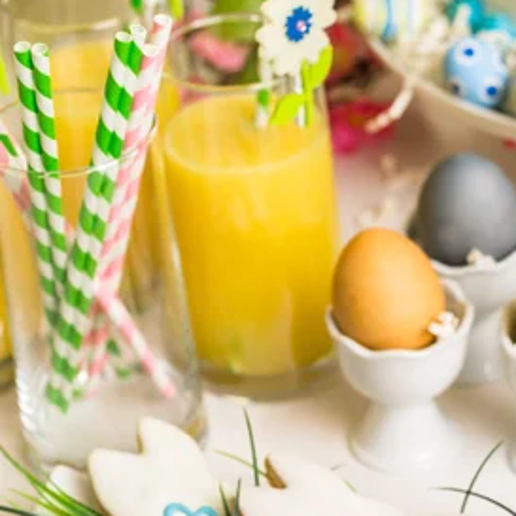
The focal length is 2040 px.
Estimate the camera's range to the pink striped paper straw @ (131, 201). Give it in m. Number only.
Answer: 0.784
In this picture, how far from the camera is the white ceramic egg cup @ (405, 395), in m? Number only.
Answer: 0.823
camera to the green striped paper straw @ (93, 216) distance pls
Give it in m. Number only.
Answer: 0.770
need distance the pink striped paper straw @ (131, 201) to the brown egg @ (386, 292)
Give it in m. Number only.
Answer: 0.105
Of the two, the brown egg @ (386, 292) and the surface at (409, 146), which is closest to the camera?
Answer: brown egg @ (386, 292)
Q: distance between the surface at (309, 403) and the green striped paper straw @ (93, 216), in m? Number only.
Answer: 0.162
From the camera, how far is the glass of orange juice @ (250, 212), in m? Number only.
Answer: 0.849
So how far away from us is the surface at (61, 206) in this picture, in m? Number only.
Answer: 0.775
